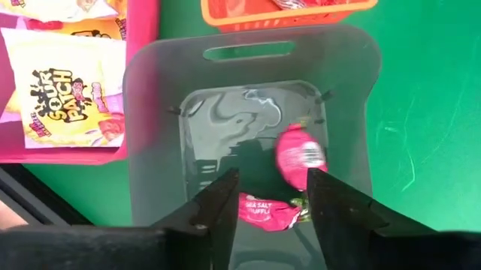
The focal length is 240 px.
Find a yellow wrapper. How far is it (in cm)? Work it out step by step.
Location: (68, 67)
Endpoints: (63, 34), (63, 146)
Size in the image = 146 - 34 = 112 px
Actual size ≈ 8.0 cm
Depth = focal length × actual size / size in the image = 240 × 8.0 / 112 = 17.1 cm
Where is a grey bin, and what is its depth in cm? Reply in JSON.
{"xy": [186, 127], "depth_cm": 20.7}
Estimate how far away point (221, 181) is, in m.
0.088
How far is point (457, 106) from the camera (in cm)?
20.9
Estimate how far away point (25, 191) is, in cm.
20.1
